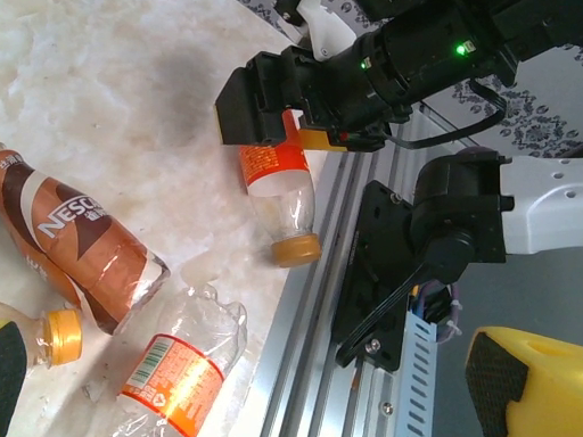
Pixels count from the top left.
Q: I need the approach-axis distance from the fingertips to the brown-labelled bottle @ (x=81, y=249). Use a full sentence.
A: The remaining forward travel before the fingers are even with the brown-labelled bottle @ (x=81, y=249) is 5.8 inches.
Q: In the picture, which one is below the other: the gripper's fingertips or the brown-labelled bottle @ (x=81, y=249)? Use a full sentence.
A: The gripper's fingertips appear below the brown-labelled bottle @ (x=81, y=249) in the picture.
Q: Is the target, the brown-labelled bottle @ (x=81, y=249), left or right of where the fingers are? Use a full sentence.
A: To center on the brown-labelled bottle @ (x=81, y=249), the arm must translate left.
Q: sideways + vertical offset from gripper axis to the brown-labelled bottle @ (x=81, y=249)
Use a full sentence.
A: In the tool frame, pointing the fingers straight at the brown-labelled bottle @ (x=81, y=249) calls for a shift of 3.8 inches left and 3.1 inches down.
